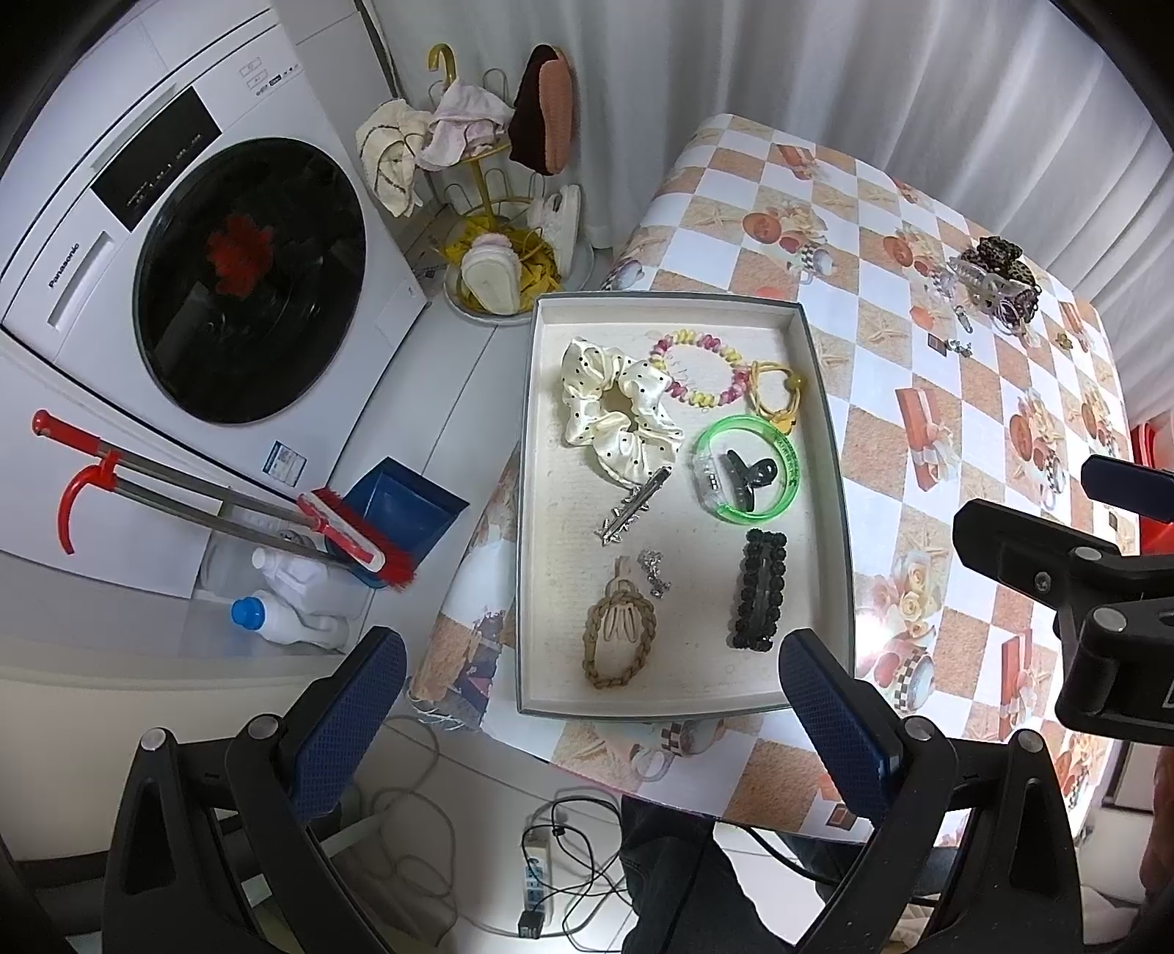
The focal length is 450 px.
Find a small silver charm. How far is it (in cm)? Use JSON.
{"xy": [650, 558], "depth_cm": 29.3}
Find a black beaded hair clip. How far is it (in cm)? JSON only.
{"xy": [764, 568], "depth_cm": 28.6}
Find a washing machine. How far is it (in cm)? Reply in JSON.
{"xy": [258, 273], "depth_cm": 51.0}
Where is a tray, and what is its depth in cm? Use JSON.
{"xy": [695, 677], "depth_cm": 27.5}
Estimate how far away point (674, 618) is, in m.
0.284
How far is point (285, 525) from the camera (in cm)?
62.6
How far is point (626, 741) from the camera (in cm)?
26.9
